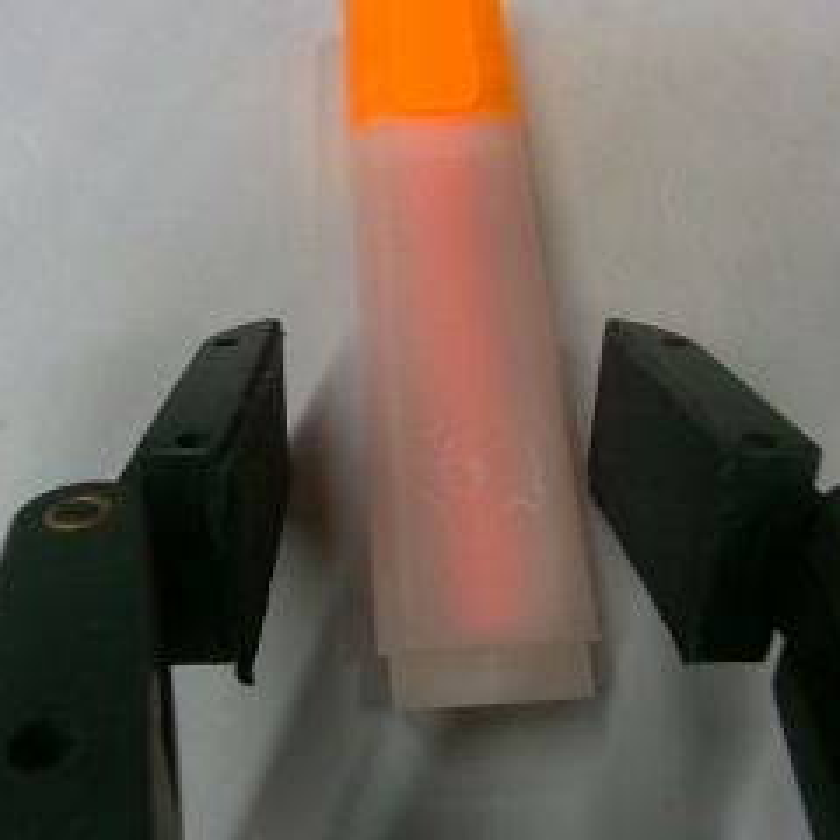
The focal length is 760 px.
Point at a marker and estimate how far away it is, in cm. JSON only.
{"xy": [488, 621], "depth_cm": 8.6}
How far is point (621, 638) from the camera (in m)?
0.098
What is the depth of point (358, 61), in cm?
11.8
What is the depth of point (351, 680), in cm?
9.6
